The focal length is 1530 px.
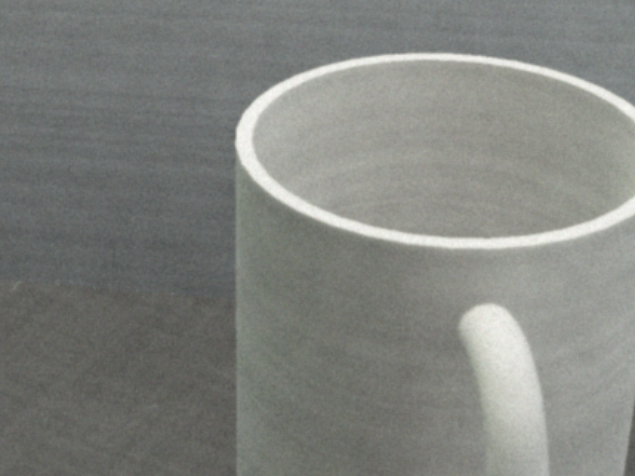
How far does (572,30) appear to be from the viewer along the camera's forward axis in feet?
1.179

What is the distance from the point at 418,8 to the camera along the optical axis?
36.0 cm

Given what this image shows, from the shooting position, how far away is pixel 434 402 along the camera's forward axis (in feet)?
0.921

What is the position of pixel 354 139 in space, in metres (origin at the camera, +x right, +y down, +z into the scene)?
(0.008, -0.022, 0.338)

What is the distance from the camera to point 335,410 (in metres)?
0.289

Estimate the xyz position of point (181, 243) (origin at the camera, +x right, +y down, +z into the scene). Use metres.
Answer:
(-0.036, 0.001, 0.400)

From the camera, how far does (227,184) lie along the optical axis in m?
0.390

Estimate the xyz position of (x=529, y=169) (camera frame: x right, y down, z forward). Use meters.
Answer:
(0.046, -0.015, 0.339)

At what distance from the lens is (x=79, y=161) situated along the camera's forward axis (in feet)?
1.284

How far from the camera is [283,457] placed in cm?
30.5

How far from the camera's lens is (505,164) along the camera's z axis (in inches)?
13.45

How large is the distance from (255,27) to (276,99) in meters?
0.057

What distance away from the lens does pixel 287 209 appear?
0.276 metres

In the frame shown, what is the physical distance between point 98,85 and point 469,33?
0.304 ft

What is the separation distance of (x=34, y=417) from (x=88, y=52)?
90 millimetres
